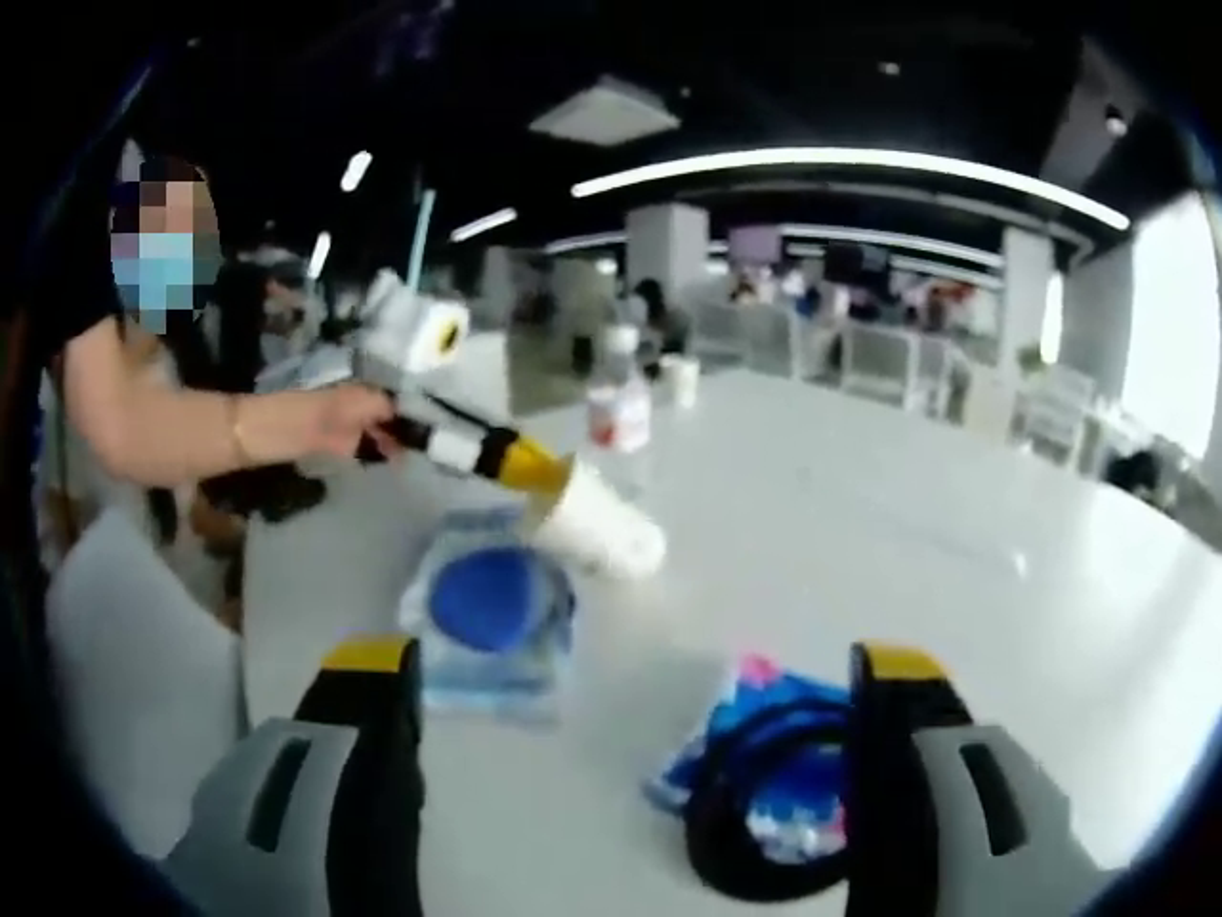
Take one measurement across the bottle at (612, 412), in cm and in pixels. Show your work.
Actual size ≈ 5.8 cm
Opposite edges: (589, 412), (650, 412)
Size in the image = 650 − 589 = 61 px
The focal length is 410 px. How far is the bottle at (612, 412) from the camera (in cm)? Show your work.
Distance from the camera = focal length × actual size / size in the image = 410 × 5.8 / 61 = 39.0 cm
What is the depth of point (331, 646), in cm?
22.0
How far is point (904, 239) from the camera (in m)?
3.835
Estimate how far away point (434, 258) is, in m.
4.526
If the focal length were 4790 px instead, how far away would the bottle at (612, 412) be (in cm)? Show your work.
Distance from the camera = focal length × actual size / size in the image = 4790 × 5.8 / 61 = 455.4 cm
